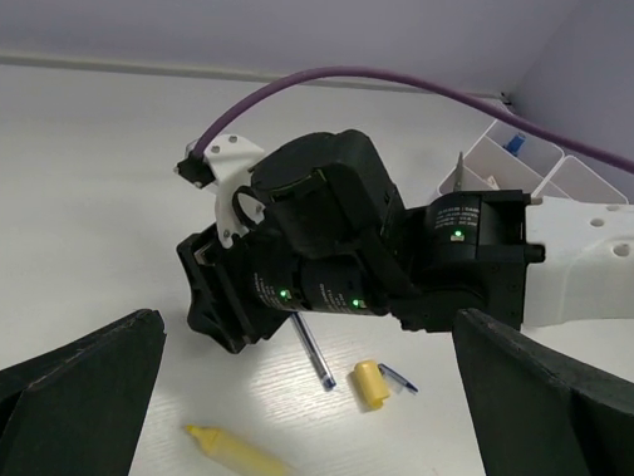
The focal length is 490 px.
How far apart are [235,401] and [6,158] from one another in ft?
1.095

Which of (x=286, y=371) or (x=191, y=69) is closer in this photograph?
(x=286, y=371)

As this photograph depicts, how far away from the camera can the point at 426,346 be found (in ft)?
1.724

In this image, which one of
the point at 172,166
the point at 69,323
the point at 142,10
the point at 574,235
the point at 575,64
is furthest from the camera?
the point at 575,64

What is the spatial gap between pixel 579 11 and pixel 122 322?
3.284 ft

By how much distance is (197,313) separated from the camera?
41.1cm

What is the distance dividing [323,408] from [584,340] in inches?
14.95

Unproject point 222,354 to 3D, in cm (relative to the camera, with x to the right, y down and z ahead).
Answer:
(-8.5, 10.6, 44.2)

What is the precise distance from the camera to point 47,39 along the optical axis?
0.618 meters

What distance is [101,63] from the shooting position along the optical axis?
64.9 cm

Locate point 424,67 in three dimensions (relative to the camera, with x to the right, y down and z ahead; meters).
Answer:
(0.191, -0.301, 0.880)

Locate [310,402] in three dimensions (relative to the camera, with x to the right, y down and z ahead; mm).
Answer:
(-6, 150, 441)

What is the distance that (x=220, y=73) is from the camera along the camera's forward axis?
72.1 centimetres

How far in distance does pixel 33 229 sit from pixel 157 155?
0.531 ft

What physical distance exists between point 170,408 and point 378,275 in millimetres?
222

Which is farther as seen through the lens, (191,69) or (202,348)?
(191,69)

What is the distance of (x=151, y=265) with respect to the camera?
0.475 m

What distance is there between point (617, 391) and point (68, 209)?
503 millimetres

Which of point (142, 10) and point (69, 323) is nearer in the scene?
point (69, 323)

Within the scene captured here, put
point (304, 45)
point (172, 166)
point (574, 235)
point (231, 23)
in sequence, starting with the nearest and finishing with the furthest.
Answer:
1. point (574, 235)
2. point (172, 166)
3. point (231, 23)
4. point (304, 45)

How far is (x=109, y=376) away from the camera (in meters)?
0.114

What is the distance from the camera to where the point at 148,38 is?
26.13 inches

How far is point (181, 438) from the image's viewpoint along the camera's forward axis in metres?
0.385
